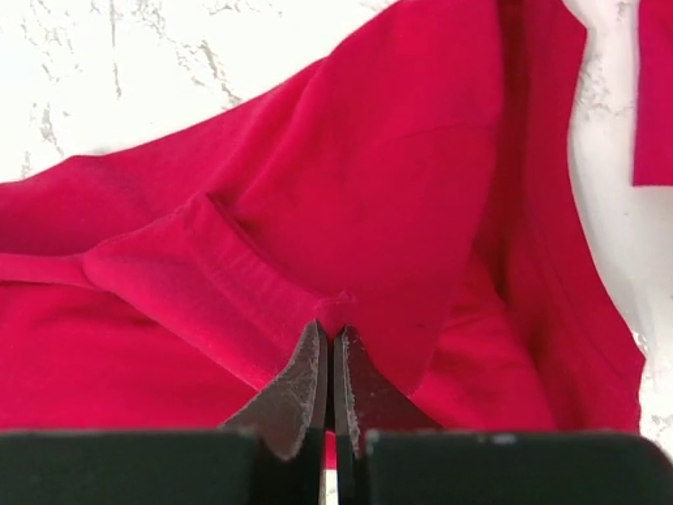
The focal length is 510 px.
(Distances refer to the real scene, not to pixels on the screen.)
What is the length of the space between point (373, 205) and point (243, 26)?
0.480 ft

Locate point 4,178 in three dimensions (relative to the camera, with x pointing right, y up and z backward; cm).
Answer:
(-25.3, 5.7, -38.8)

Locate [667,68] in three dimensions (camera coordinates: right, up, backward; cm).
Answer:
(12.0, 6.6, -18.3)

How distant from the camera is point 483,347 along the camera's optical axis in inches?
8.79

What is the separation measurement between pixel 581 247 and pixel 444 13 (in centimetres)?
11.8

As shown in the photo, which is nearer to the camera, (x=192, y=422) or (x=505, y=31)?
(x=505, y=31)

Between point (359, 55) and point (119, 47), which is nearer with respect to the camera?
point (359, 55)

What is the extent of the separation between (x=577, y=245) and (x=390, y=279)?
0.08m

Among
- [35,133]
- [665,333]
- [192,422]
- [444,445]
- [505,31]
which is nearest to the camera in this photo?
[444,445]

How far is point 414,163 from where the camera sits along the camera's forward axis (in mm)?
230

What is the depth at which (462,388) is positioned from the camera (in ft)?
0.73

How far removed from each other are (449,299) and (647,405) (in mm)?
92

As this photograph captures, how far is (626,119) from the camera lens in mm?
216

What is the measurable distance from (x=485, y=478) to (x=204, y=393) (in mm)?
287

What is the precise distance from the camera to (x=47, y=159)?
368 mm

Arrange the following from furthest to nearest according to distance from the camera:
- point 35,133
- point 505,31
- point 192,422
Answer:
point 35,133 → point 192,422 → point 505,31

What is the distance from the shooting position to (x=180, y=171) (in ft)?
1.02

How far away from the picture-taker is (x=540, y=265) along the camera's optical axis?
219 millimetres

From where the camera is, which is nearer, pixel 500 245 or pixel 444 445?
pixel 444 445

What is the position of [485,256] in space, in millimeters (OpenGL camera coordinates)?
(67, -2, -228)

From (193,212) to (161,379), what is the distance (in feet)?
0.36

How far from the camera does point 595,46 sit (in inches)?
8.76

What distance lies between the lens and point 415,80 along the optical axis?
231mm
